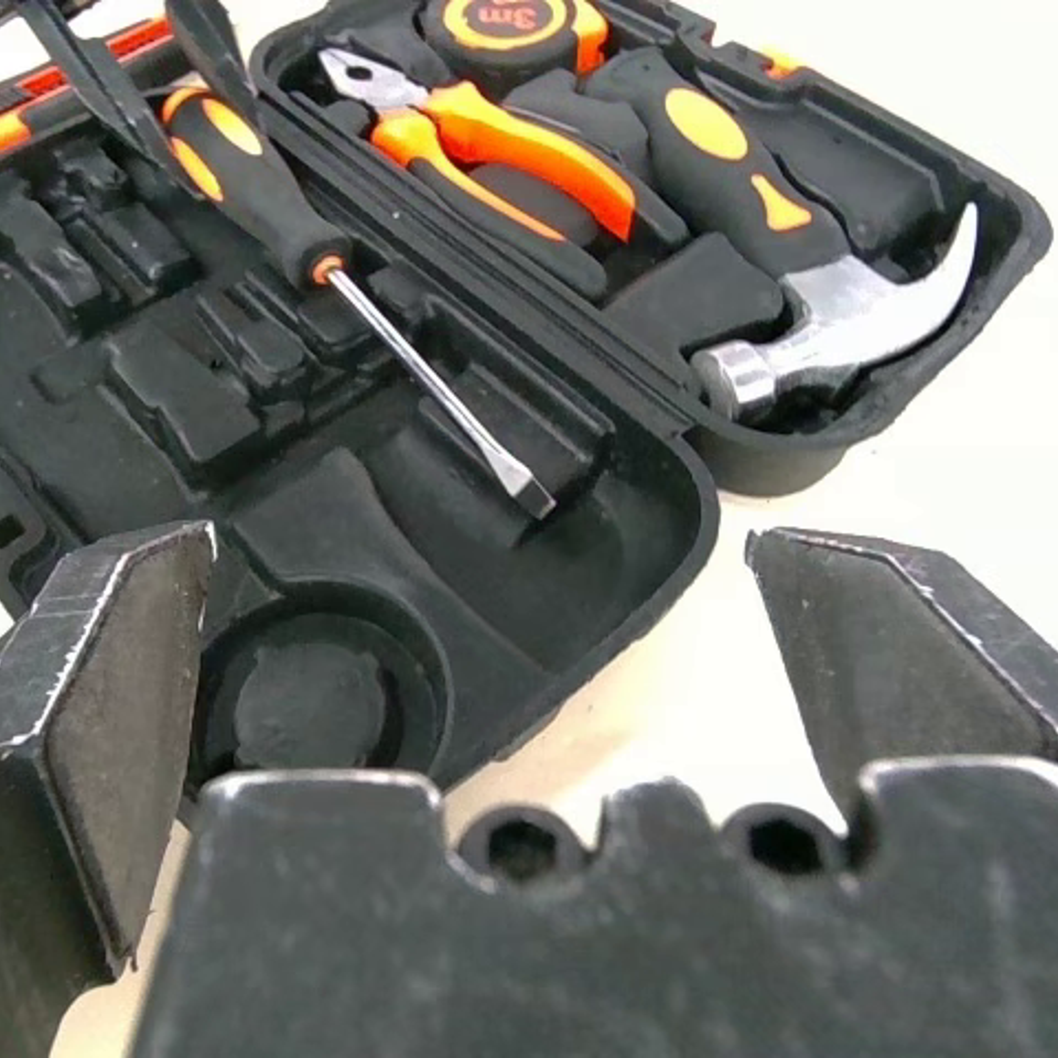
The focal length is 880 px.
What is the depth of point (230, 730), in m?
0.176
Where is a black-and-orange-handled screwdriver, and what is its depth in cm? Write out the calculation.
Position in the image: (497, 42)
Opposite edges: (435, 48), (602, 48)
Size in the image = 602 - 435 = 167 px
Physical size: about 5.9 cm
Depth = focal length * physical size / size in the image = 880 * 5.9 / 167 = 31.1 cm
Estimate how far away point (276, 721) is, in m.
0.175
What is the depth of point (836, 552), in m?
0.084
